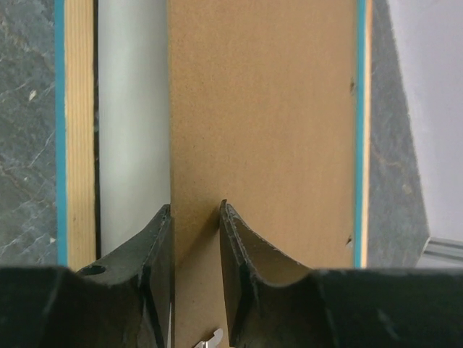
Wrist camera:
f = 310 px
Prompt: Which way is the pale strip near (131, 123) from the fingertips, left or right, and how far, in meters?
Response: left: 0.042

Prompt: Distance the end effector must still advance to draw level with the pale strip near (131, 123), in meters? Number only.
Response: 0.067

